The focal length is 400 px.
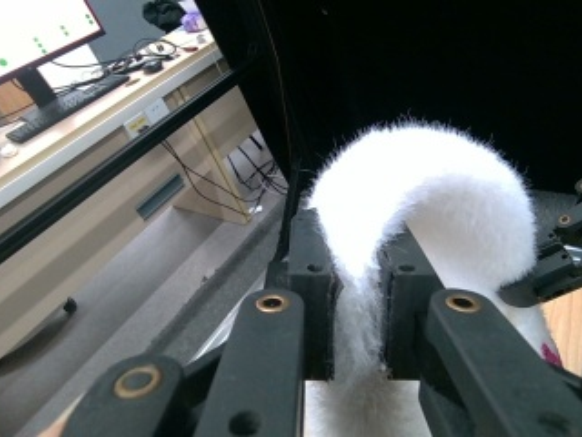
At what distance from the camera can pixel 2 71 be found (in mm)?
1318

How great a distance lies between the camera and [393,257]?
85mm

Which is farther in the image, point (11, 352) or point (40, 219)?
point (11, 352)

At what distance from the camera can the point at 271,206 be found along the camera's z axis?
1818mm

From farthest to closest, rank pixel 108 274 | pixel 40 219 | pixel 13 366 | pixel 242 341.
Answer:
pixel 108 274 > pixel 13 366 > pixel 40 219 > pixel 242 341

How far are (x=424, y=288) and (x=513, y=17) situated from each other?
115.8 cm

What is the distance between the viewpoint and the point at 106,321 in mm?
1604

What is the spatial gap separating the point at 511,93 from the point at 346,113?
0.602 m

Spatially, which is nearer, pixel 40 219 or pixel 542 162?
pixel 40 219

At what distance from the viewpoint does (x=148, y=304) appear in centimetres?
159.5

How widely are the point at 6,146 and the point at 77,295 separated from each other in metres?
0.832

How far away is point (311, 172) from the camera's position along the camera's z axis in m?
1.515

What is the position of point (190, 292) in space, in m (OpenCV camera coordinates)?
(-0.398, 0.291, 1.576)

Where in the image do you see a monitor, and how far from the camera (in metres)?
(0, 37), 1.294 metres

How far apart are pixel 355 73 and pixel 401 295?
55.31 inches

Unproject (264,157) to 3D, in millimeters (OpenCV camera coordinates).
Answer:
(-143, -335, 2181)

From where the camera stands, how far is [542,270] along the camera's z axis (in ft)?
0.650

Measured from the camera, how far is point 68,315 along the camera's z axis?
5.601 ft
